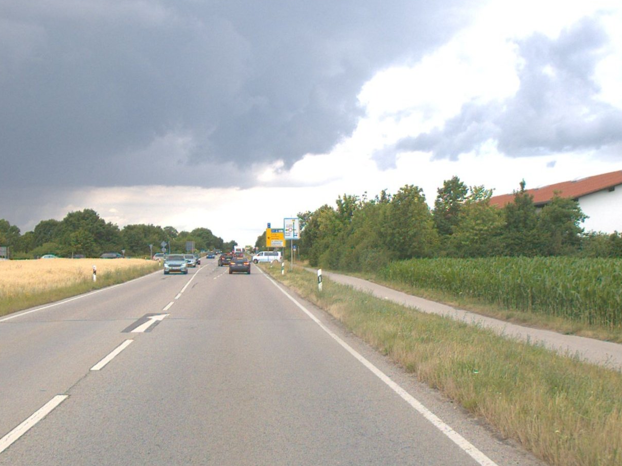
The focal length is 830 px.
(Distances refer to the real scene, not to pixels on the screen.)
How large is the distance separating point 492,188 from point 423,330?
5056 cm

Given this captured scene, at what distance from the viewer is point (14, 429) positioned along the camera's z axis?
7.08 m

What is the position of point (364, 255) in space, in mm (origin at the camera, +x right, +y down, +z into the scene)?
(4390, 1768, 68363)

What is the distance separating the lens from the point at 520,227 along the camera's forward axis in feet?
210

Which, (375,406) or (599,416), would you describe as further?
(375,406)

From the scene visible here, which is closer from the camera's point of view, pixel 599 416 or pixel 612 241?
pixel 599 416

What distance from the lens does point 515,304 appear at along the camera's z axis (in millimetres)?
27778

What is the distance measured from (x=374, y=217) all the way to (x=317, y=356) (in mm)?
66292

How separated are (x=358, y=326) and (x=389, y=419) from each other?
869 cm

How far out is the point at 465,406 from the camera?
27.8 ft

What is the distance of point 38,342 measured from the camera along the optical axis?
14718mm

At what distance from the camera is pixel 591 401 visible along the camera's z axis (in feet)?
24.8

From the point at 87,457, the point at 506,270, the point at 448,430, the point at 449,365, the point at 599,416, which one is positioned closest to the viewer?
the point at 87,457

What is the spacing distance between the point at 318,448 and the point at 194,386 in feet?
10.6

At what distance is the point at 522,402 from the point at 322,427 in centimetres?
184

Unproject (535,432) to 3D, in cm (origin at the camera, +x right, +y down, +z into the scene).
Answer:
(183, 155, 683)

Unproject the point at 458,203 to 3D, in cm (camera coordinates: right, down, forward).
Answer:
(1225, -233, 6979)

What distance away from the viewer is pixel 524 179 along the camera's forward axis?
65285mm

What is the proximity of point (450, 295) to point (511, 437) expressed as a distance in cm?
2811

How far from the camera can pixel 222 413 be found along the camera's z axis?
7.95 m

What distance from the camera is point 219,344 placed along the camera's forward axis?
46.6ft

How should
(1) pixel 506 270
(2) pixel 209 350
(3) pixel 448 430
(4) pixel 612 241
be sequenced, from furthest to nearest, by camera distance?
(4) pixel 612 241, (1) pixel 506 270, (2) pixel 209 350, (3) pixel 448 430

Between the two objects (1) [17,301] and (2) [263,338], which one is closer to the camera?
(2) [263,338]
